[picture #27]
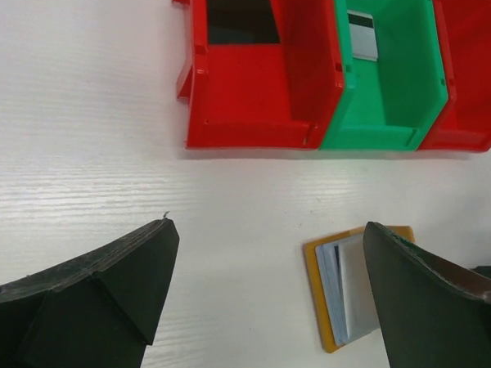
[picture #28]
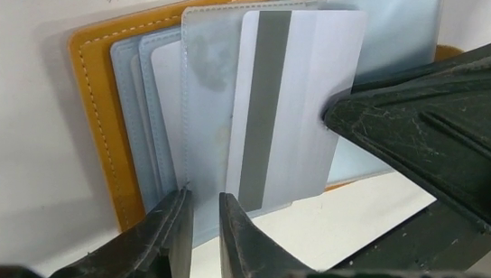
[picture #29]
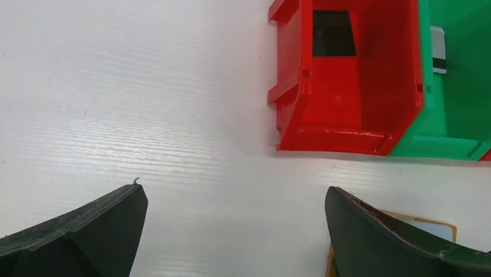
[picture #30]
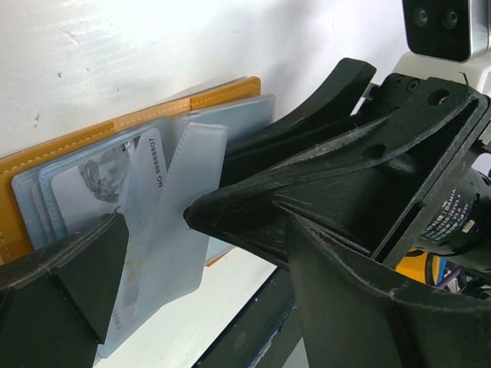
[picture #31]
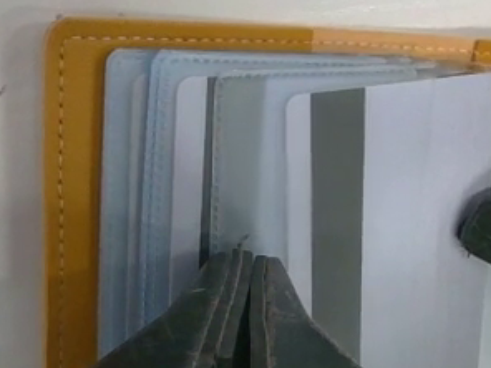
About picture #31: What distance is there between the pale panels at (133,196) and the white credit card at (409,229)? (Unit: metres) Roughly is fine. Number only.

0.06

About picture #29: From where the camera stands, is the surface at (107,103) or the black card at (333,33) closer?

surface at (107,103)

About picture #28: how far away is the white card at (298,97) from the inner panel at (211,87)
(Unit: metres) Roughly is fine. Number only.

0.04

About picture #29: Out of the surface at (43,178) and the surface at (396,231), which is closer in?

surface at (396,231)

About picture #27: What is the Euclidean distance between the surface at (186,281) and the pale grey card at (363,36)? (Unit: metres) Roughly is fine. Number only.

0.32

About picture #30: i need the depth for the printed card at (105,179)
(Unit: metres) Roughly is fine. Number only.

0.14

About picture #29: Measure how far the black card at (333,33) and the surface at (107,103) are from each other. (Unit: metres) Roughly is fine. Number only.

0.25

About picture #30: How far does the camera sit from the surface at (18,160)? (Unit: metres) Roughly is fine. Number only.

0.12

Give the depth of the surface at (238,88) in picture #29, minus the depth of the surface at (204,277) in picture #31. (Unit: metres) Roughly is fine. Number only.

0.20

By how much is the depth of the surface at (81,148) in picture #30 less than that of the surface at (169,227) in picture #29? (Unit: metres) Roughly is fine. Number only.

0.15

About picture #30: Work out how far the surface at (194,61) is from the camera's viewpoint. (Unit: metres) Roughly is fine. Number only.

0.18

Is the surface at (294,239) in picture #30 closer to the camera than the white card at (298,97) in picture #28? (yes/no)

Yes.

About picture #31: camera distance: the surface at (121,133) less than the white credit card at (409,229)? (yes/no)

Yes.

